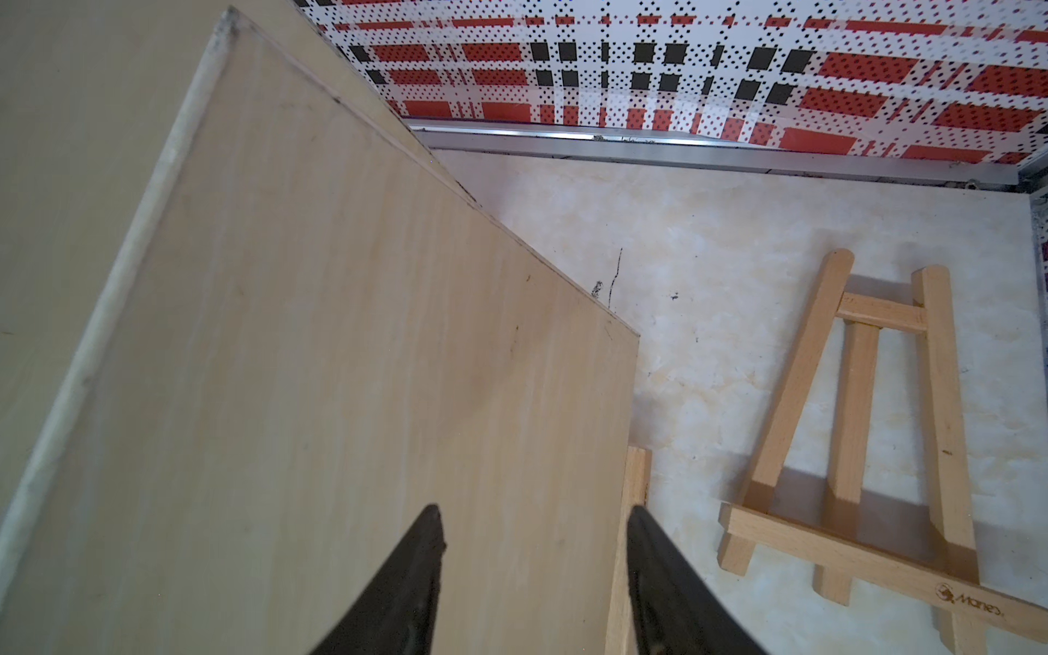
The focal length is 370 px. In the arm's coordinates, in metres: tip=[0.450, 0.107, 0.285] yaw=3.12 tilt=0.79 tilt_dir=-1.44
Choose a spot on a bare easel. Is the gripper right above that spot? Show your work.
Bare easel: pixel (838, 560)
Where the gripper would land: (563, 486)
Offset right in the image ≈ 0.192 m
Offset up in the image ≈ -0.052 m
Image right, in the arm's axes = (cos(yaw), sin(yaw)) = (cos(3.12), sin(3.12)) = (-1.000, 0.022)
Image up, in the arm's axes = (-sin(yaw), cos(yaw)) = (-0.022, -1.000)
Move = offset right · image right + offset up · image up = 0.192 · (-1.000, 0.022) + (-0.052) · (-0.022, -1.000) = (-0.191, 0.056) m
Goal = tip + move = (0.450, 0.107) + (-0.191, 0.056) = (0.259, 0.163) m
Distance to move = √((-0.191)² + 0.056²) = 0.199 m
Lined up (within 0.02 m)? 0.199 ≥ 0.02, so no
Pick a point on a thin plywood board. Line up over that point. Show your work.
Thin plywood board: pixel (355, 362)
Where the gripper would land: (563, 486)
Offset right in the image ≈ -0.057 m
Offset up in the image ≈ 0.044 m
Image right, in the arm's axes = (cos(yaw), sin(yaw)) = (cos(3.12), sin(3.12)) = (-1.000, 0.022)
Image up, in the arm's axes = (-sin(yaw), cos(yaw)) = (-0.022, -1.000)
Move = offset right · image right + offset up · image up = -0.057 · (-1.000, 0.022) + 0.044 · (-0.022, -1.000) = (0.056, -0.045) m
Goal = tip + move = (0.450, 0.107) + (0.056, -0.045) = (0.506, 0.062) m
Distance to move = √(0.056² + (-0.045)²) = 0.072 m
Lined up already (within 0.02 m)? 0.072 ≥ 0.02, so no
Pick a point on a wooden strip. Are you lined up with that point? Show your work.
Wooden strip: pixel (795, 385)
Where the gripper would land: (563, 486)
Offset right in the image ≈ 0.194 m
Offset up in the image ≈ 0.069 m
Image right, in the arm's axes = (cos(yaw), sin(yaw)) = (cos(3.12), sin(3.12)) = (-1.000, 0.022)
Image up, in the arm's axes = (-sin(yaw), cos(yaw)) = (-0.022, -1.000)
Move = offset right · image right + offset up · image up = 0.194 · (-1.000, 0.022) + 0.069 · (-0.022, -1.000) = (-0.196, -0.065) m
Goal = tip + move = (0.450, 0.107) + (-0.196, -0.065) = (0.254, 0.042) m
Distance to move = √((-0.196)² + (-0.065)²) = 0.206 m
Lined up (within 0.02 m)? 0.206 ≥ 0.02, so no
